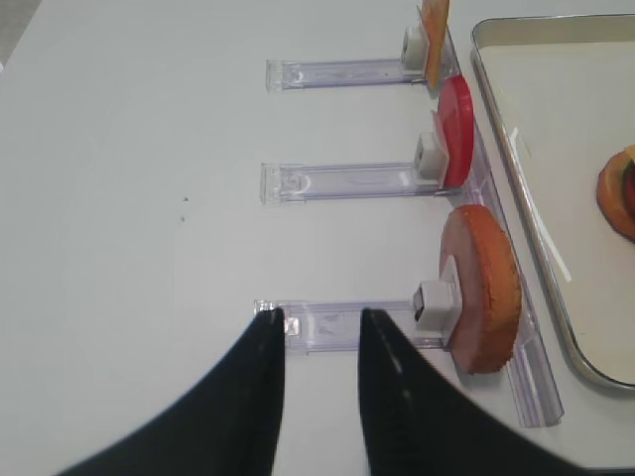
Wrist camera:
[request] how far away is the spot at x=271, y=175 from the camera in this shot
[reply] 391 millimetres, roughly.
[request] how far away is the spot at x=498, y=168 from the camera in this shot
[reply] 369 millimetres, roughly.
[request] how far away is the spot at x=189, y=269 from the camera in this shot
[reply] 343 millimetres, roughly.
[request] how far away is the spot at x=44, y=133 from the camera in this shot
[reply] 438 millimetres, roughly.
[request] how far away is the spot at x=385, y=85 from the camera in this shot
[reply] 445 millimetres, roughly.
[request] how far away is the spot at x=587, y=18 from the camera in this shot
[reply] 441 millimetres, roughly.
